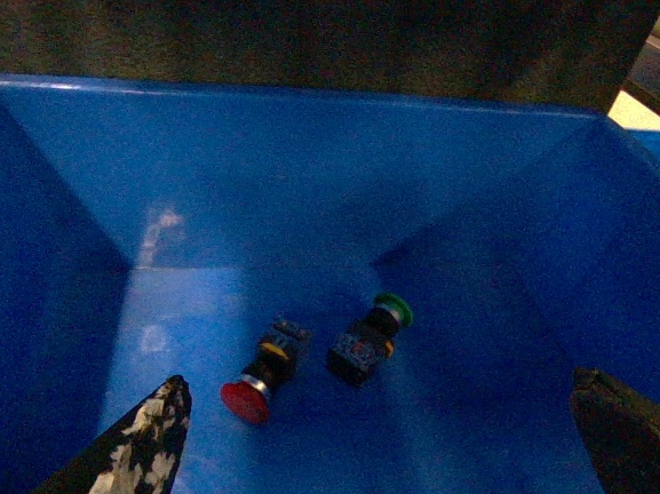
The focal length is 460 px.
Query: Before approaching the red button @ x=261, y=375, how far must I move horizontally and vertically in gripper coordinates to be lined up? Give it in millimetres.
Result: The in-plane displacement from the gripper axis to the red button @ x=261, y=375 amounts to 66 millimetres left and 146 millimetres down.
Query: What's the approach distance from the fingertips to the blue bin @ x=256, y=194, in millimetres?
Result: The fingertips would draw level with the blue bin @ x=256, y=194 after a forward move of 284 millimetres.
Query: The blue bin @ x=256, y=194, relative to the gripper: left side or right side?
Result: From the hand's current position, the blue bin @ x=256, y=194 is to the left.
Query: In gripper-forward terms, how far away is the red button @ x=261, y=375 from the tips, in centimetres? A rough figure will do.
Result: Along the gripper's pointing direction, the red button @ x=261, y=375 lies ahead of the fingertips by 17 centimetres.
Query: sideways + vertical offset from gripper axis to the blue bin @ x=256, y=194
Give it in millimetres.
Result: To center the blue bin @ x=256, y=194 on the tool axis, the gripper moves 79 millimetres left and 58 millimetres down.
